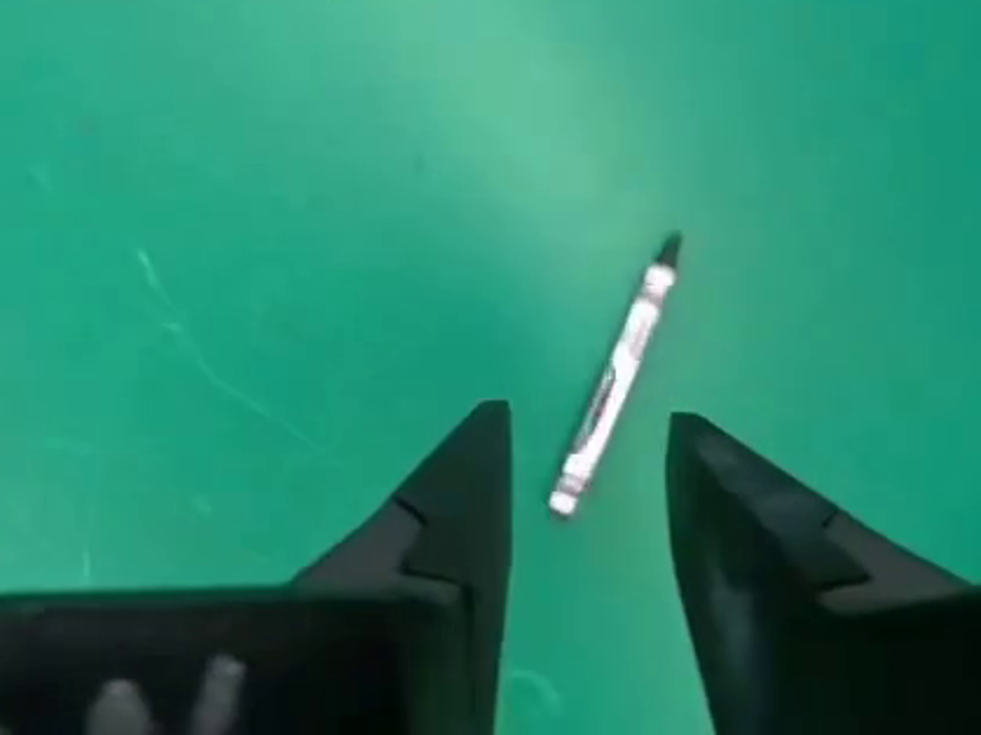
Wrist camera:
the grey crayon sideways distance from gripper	Right by 0.016 metres
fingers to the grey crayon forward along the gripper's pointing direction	0.098 metres
